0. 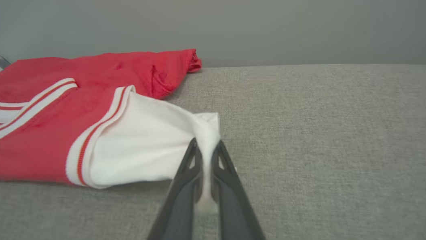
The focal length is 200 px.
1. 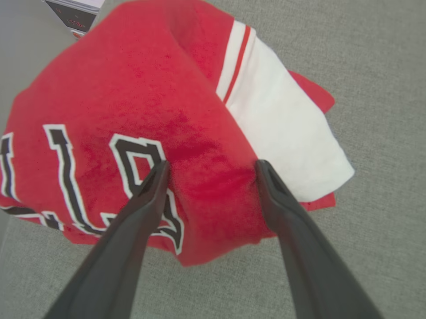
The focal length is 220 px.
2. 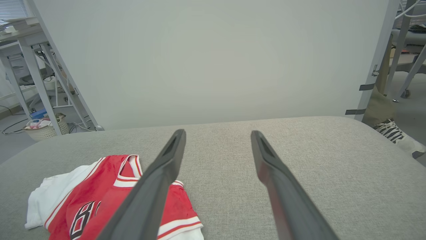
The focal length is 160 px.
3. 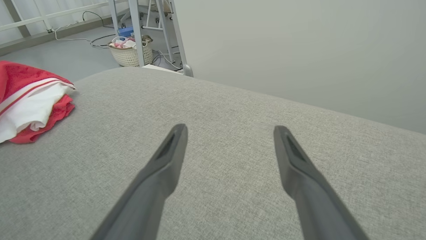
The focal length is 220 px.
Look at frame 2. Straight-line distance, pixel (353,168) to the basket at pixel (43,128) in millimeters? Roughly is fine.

approx 1799 millimeters

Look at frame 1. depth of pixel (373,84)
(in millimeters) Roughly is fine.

Depth: 173 millimeters.

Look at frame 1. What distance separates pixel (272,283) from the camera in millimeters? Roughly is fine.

It's about 154 millimeters away.

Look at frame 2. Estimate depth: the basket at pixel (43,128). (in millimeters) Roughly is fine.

It's about 1198 millimeters away.

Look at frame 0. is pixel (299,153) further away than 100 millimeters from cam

Yes.

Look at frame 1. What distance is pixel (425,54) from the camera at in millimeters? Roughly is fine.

Its depth is about 178 millimeters.

